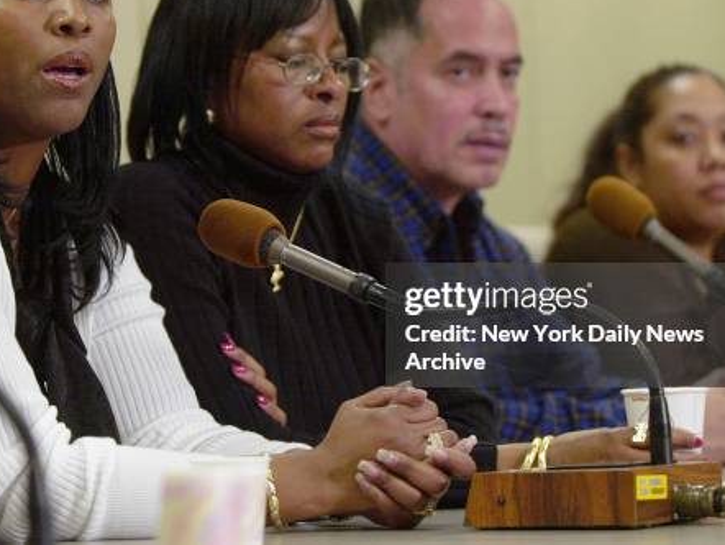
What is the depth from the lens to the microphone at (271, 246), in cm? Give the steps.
Opposite edges: (198, 221), (398, 297)
Physical size parallel to the image plane: about 21.4 cm
Size in pixels = sqrt((398 - 198)^2 + (297 - 221)^2) = 214 px
Focal length: about 3620 px
Depth = focal length * physical size / size in pixels = 3620 * 21.4 / 214 = 362.0 cm
